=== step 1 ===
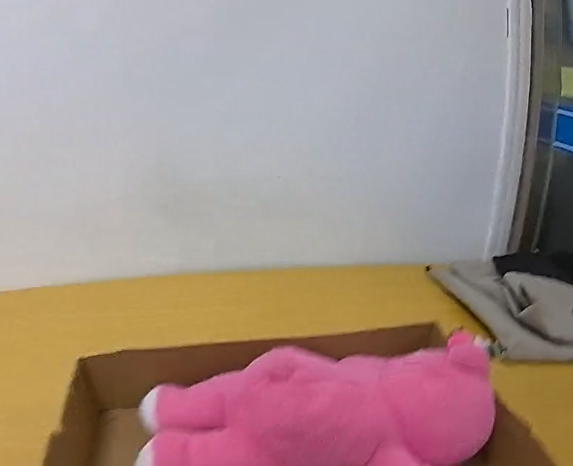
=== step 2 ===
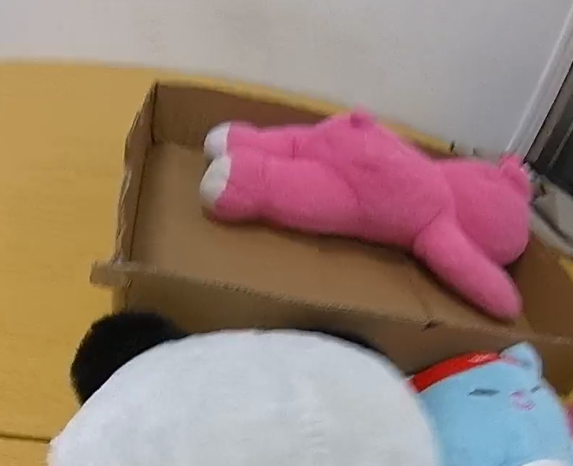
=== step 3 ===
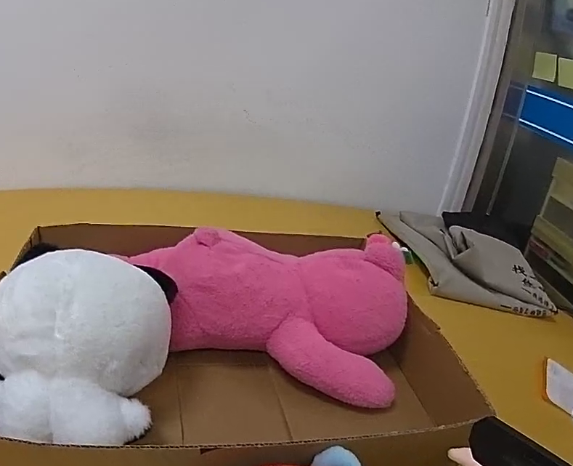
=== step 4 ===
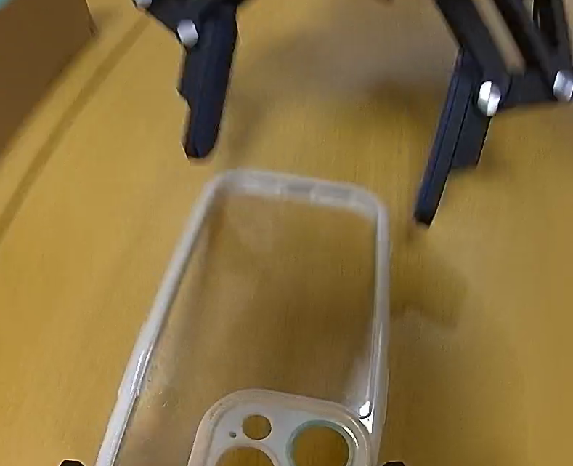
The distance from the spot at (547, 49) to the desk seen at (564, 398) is 14 cm.
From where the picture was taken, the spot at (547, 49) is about 14 cm away.
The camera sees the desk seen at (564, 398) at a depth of 16 cm.
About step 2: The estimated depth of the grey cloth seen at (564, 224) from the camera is 78 cm.
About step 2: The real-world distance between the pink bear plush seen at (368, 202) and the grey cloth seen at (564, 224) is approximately 61 cm.
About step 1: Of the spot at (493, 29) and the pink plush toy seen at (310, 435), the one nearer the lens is the pink plush toy seen at (310, 435).
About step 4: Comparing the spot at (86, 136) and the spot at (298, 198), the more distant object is the spot at (86, 136).
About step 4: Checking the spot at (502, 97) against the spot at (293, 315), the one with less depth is the spot at (502, 97).
